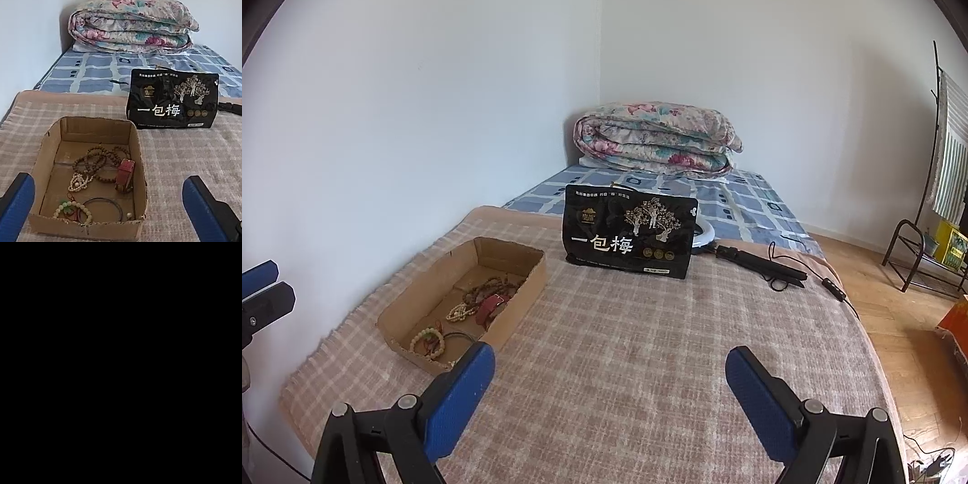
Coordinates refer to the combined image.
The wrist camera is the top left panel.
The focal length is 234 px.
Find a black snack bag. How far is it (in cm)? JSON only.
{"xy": [173, 104], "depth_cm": 56.8}
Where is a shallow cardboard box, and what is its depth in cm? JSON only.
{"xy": [44, 157], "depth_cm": 41.5}
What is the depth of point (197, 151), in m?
0.504
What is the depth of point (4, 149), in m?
0.491
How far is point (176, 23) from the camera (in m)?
1.187
